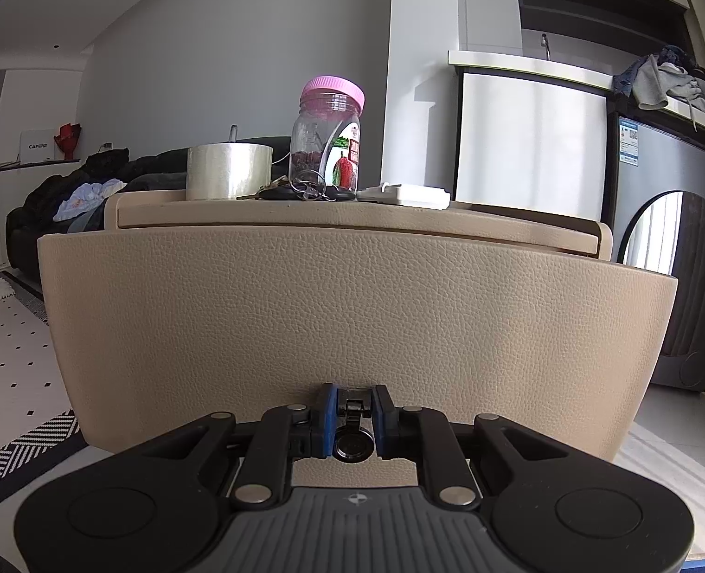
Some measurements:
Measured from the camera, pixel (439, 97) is 40.1 inches away.
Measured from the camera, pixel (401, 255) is 5.3 inches away.
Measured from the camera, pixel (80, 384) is 5.8 inches away.
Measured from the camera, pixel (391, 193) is 9.9 inches away.
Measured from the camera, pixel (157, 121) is 85.5 inches away.
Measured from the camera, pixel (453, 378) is 5.7 inches away.
